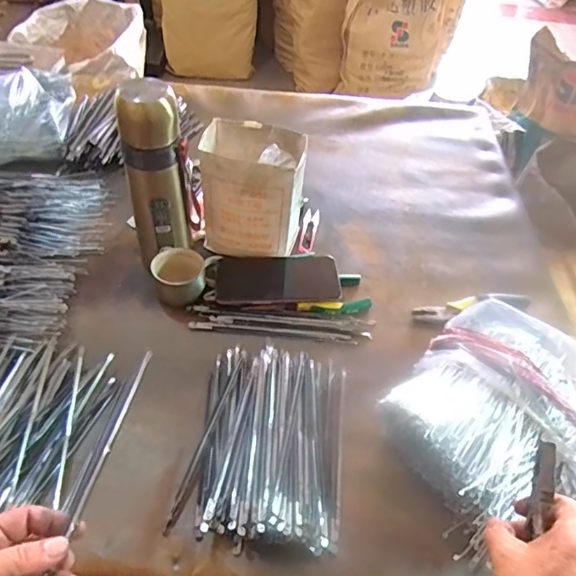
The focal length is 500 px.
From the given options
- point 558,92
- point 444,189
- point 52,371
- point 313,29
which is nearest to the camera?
point 52,371

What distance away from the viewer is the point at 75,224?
0.662 m

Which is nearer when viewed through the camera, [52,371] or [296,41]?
[52,371]

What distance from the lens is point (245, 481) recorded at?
457 millimetres

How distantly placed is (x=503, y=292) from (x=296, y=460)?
1.265 ft

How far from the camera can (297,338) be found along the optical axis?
0.598 metres

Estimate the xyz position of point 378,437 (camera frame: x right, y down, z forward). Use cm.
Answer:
(9.3, 15.5, 52.1)

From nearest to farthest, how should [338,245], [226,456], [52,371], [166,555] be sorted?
[166,555] < [226,456] < [52,371] < [338,245]

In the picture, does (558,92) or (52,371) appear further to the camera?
(558,92)

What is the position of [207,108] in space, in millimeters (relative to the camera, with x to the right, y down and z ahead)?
(-155, -349, 977)

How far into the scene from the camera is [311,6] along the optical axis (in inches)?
78.94

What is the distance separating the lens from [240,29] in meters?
2.249

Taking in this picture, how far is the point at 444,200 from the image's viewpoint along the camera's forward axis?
0.809 metres

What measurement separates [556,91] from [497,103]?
1.327 ft

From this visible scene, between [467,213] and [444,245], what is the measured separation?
0.095 m

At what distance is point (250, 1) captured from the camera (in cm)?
222.0

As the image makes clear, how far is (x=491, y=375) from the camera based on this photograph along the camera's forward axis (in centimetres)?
49.9

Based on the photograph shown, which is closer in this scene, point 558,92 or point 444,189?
point 444,189

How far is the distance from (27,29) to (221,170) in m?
0.998

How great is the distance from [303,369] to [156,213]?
0.819ft

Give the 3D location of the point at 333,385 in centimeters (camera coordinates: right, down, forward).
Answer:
(4.9, 10.7, 55.3)

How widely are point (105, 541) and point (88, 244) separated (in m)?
0.373

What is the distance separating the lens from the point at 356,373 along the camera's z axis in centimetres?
57.3
